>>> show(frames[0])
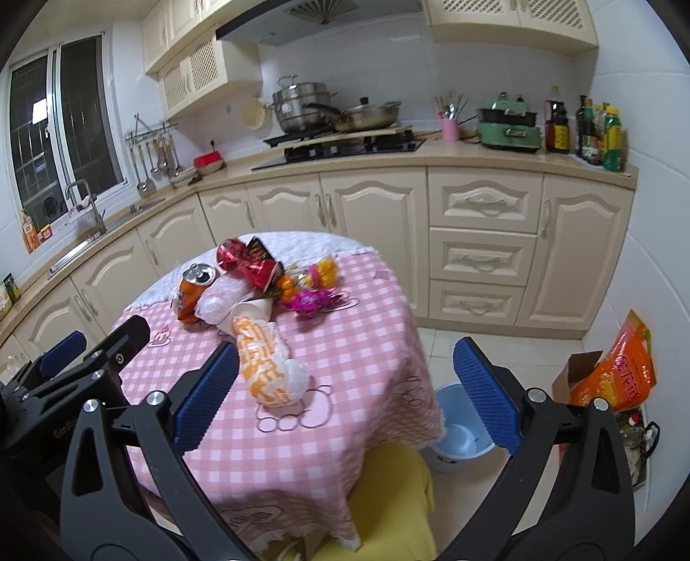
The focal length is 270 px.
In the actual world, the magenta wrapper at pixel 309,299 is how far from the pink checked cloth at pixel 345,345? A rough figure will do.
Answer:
8 cm
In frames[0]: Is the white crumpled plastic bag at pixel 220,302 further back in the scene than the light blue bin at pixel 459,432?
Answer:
nope
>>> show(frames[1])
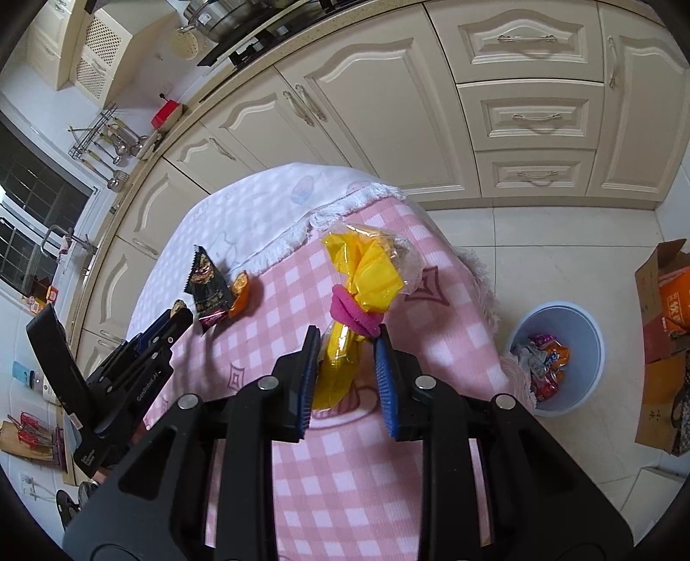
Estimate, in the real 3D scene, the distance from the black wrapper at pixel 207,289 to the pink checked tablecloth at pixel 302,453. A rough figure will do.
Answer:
16 cm
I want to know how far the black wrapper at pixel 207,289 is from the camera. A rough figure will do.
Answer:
22 cm
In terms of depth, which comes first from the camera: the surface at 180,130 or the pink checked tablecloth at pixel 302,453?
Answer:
the pink checked tablecloth at pixel 302,453
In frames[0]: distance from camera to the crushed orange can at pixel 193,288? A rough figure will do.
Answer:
33 cm
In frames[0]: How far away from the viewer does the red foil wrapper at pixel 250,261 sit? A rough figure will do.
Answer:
35 cm
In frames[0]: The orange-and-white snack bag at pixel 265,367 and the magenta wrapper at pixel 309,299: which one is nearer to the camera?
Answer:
the orange-and-white snack bag
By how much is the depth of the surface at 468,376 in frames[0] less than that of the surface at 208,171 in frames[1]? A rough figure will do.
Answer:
93 cm
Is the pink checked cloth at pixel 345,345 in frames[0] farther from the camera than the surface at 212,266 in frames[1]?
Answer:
yep
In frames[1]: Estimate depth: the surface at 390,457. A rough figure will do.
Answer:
11 cm
